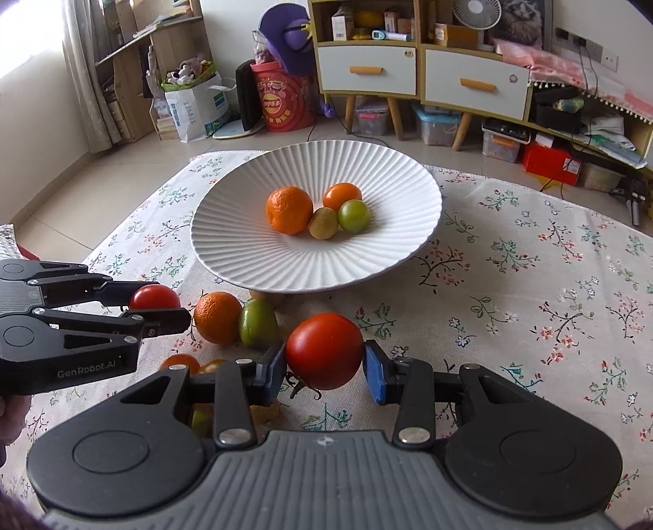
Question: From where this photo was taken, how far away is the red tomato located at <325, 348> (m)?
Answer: 0.124

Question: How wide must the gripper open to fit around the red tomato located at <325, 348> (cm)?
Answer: 3.3

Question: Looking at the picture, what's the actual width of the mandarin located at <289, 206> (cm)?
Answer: 3.9

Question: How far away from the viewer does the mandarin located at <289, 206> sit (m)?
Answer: 0.237

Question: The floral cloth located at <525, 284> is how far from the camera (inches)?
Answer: 8.2

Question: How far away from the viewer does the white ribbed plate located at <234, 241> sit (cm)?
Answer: 23.7

